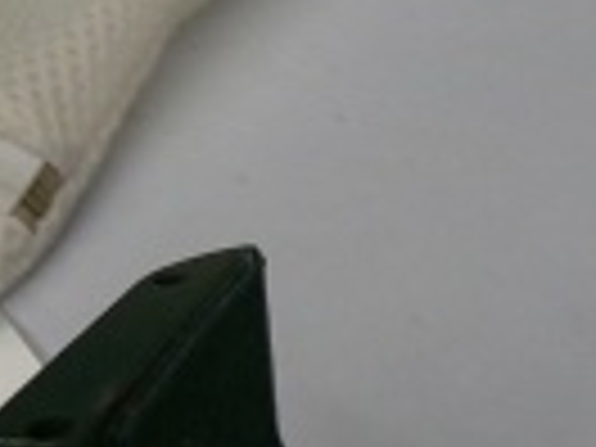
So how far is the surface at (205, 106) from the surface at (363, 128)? Best guess: 37 millimetres.
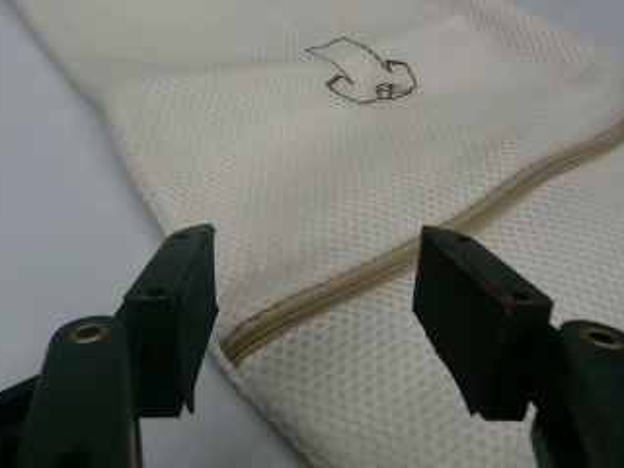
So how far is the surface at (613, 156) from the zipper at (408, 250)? Best guess: 153 millimetres.
